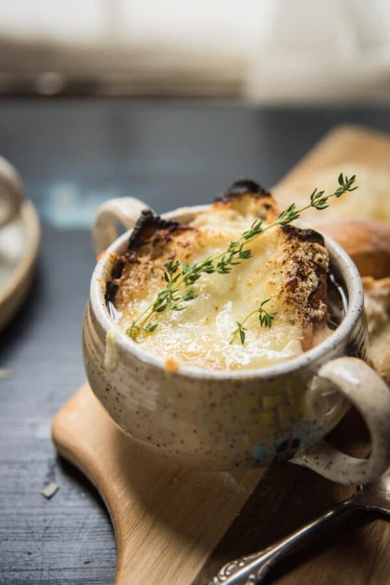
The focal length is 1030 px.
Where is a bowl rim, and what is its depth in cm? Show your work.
Pixel: (226, 374)
Opposite edges: (91, 307), (357, 321)
Apparent size = √((357 − 91)² + (321 − 307)²) = 266 px
True size ≈ 11.6 cm
Depth = focal length × true size ÷ apparent size = 1030 × 11.6 ÷ 266 = 44.9 cm
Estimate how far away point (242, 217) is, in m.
0.514
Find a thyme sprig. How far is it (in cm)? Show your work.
Pixel: (221, 262)
Opposite edges: (126, 331), (354, 175)
Apparent size = √((354 − 126)² + (331 − 175)²) = 276 px
True size ≈ 12.5 cm
Depth = focal length × true size ÷ apparent size = 1030 × 12.5 ÷ 276 = 46.6 cm
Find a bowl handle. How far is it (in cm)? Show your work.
Pixel: (113, 218)
Opposite edges: (93, 243), (136, 199)
Apparent size = √((136 − 93)² + (243 − 199)²) = 62 px
True size ≈ 3.2 cm
Depth = focal length × true size ÷ apparent size = 1030 × 3.2 ÷ 62 = 53.2 cm
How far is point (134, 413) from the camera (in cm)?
44.4
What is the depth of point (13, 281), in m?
0.601
